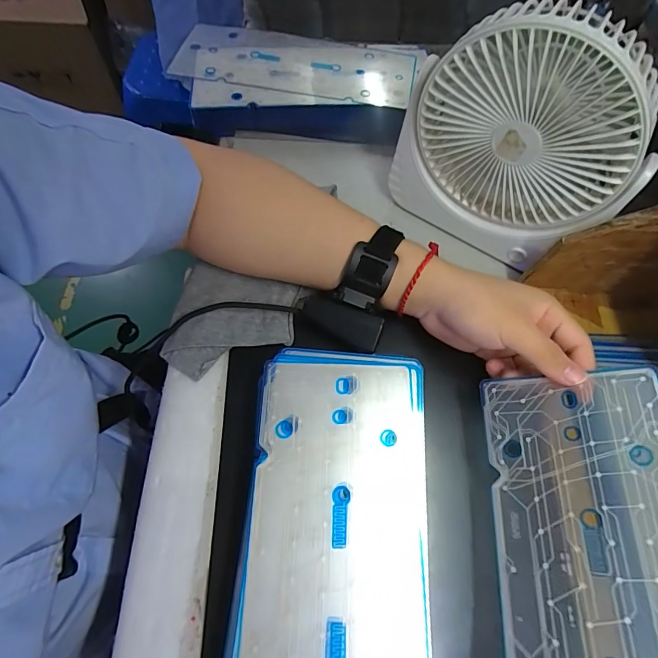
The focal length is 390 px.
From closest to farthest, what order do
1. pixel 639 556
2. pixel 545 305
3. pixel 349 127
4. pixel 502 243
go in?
pixel 639 556 < pixel 545 305 < pixel 502 243 < pixel 349 127

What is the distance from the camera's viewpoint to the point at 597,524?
24.1 centimetres

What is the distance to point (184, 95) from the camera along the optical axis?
0.992 metres

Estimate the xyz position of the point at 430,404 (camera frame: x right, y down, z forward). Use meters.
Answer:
(0.087, 0.064, 0.336)

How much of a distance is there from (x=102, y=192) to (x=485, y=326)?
27.1 centimetres

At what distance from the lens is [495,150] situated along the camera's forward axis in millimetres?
312

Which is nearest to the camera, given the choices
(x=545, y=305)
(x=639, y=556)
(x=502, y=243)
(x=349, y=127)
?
(x=639, y=556)

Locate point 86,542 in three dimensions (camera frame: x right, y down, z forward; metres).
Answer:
(-0.210, 0.185, 0.356)

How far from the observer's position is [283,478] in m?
0.267

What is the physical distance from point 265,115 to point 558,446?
43.3 centimetres

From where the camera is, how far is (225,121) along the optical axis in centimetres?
45.5

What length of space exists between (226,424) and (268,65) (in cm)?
41.5

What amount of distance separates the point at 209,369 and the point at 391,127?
34.2 cm

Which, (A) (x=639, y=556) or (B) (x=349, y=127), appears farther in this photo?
(B) (x=349, y=127)

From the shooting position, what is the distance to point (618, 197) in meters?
0.291

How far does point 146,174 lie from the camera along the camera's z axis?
27.8 cm

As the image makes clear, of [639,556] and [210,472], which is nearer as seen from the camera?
[639,556]

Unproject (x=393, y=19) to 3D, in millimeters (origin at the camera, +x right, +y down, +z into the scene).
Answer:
(95, -454, 563)

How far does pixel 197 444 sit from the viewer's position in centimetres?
31.6

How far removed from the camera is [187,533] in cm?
28.8

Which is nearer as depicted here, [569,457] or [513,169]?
[569,457]

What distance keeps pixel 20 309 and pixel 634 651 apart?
15.37 inches

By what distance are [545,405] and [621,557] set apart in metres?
0.095
